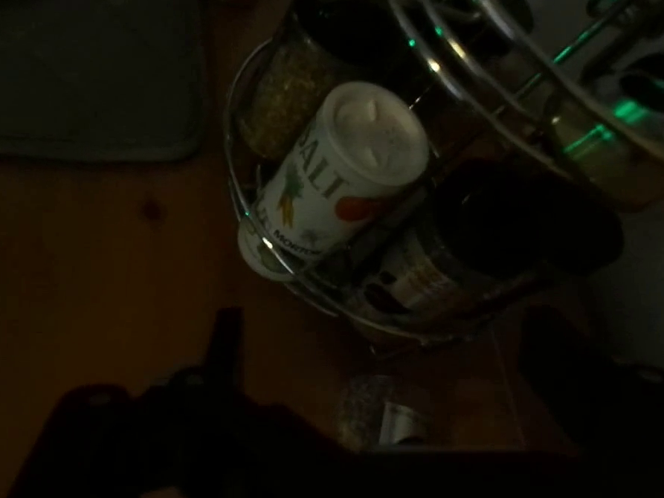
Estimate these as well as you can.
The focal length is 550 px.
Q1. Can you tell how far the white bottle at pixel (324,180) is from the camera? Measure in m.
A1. 0.189

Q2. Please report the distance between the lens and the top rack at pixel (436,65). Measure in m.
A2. 0.151

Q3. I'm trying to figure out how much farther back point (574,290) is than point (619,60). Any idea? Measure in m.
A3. 0.228

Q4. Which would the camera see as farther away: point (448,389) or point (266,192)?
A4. point (448,389)

